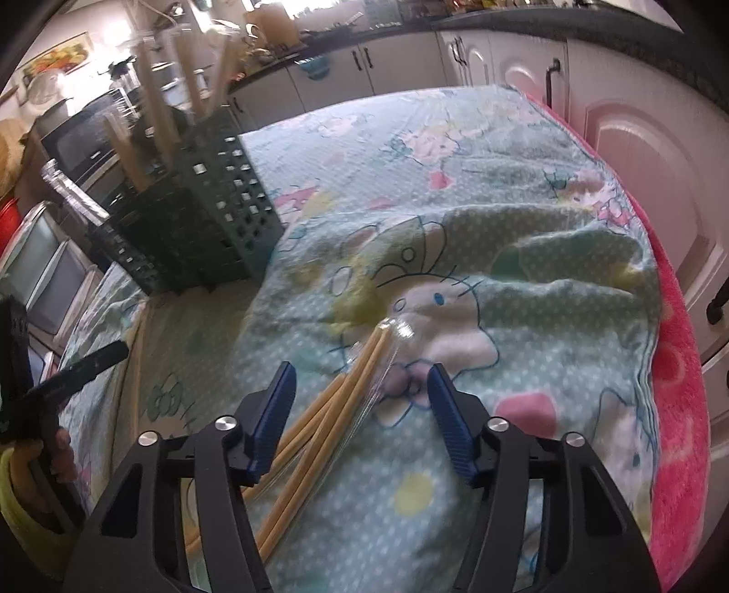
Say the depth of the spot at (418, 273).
approximately 15.8 cm
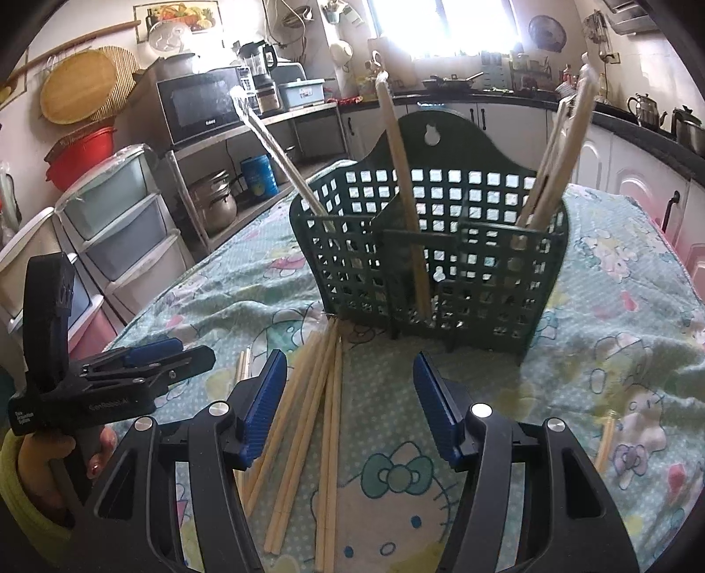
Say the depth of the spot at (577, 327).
approximately 16.8 cm
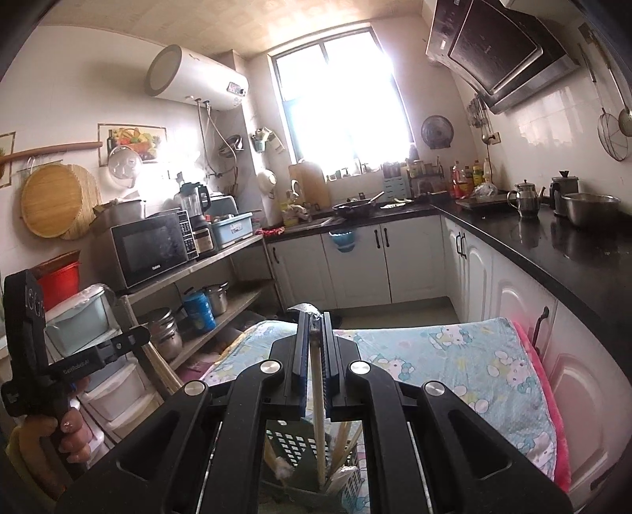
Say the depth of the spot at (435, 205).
approximately 143.1 cm
